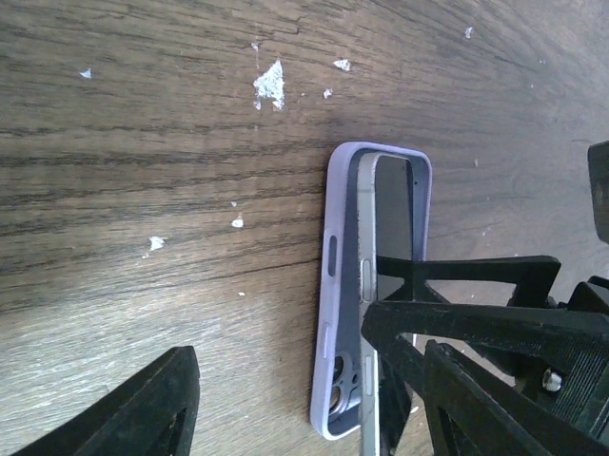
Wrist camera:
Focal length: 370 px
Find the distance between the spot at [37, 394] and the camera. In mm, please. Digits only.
115
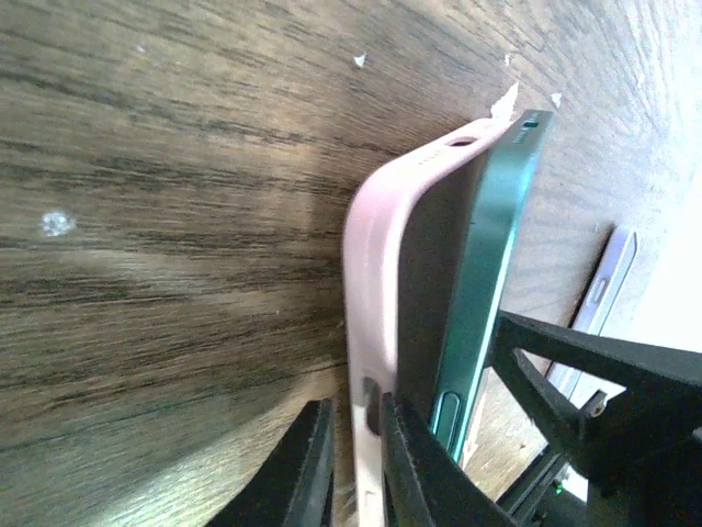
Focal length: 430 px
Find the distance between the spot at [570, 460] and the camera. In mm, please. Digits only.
165
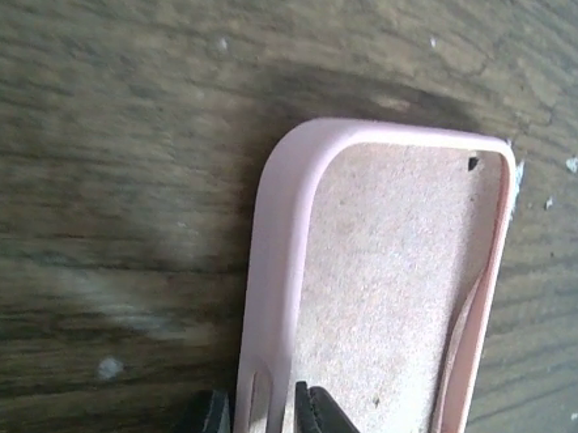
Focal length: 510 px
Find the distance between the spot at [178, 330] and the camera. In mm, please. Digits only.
86
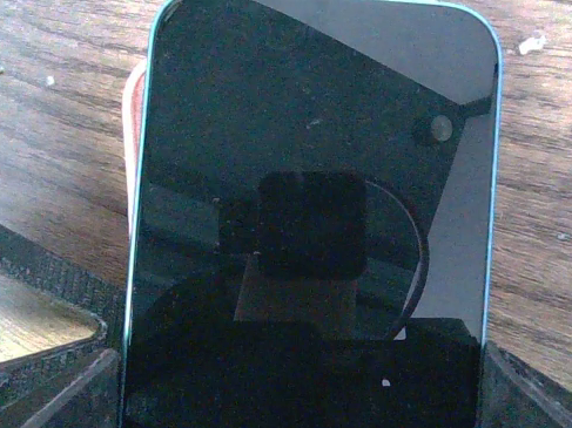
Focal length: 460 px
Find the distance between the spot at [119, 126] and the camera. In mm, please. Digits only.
150
